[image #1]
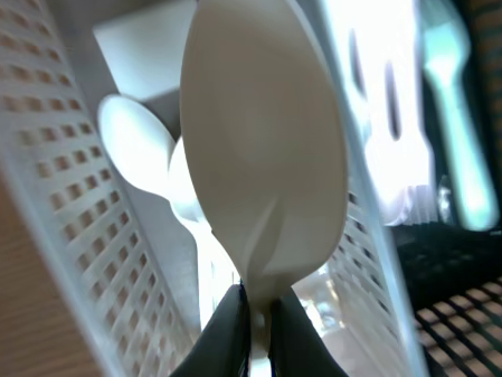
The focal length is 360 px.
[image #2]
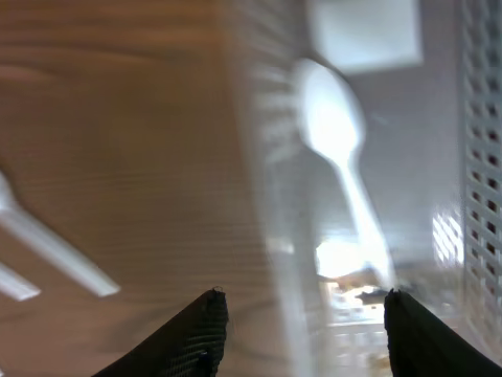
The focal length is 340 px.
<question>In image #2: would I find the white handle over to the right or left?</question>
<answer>left</answer>
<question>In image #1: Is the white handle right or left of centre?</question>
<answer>right</answer>
